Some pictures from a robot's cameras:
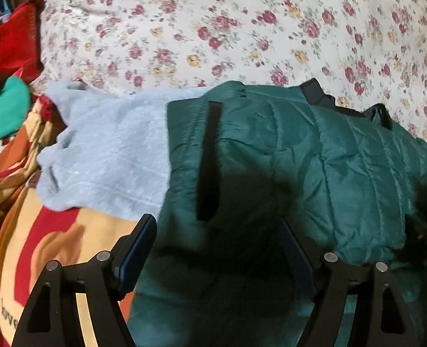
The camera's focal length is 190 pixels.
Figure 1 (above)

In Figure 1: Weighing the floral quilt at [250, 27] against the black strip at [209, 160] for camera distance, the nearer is the black strip.
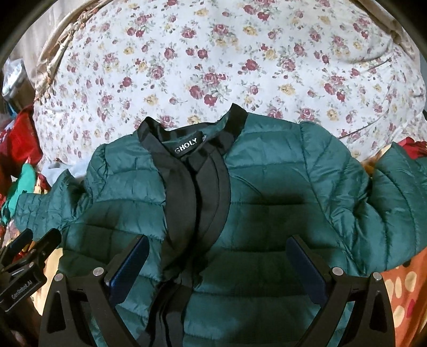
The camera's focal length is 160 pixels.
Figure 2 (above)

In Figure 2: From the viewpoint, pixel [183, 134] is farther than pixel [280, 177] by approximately 5.7cm.
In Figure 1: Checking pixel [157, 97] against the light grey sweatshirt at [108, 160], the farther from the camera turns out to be pixel [157, 97].
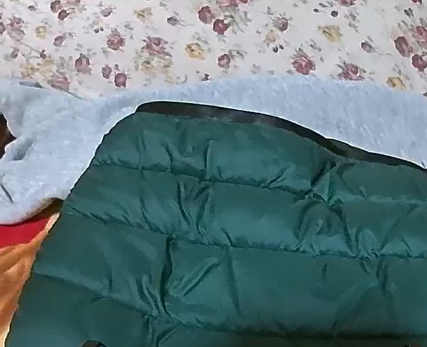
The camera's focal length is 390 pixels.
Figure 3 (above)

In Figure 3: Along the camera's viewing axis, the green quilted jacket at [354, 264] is 16.0cm out.
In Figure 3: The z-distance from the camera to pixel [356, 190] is 20.5cm.
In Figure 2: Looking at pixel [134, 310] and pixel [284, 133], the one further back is pixel [284, 133].
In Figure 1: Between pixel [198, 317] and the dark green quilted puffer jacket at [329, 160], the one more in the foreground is pixel [198, 317].
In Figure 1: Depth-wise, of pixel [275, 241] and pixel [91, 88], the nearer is pixel [275, 241].
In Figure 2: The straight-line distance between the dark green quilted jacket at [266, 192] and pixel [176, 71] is 26.6cm.
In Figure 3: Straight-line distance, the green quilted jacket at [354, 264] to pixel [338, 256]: 0.9cm.
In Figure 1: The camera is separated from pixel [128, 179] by 20.6cm.
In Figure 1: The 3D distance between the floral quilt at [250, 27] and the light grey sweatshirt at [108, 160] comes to 28.4cm.
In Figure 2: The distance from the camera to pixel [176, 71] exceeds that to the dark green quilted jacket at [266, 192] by 5.9cm.
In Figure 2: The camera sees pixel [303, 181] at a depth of 17.6cm.
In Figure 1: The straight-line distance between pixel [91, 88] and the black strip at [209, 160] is 33.4cm.
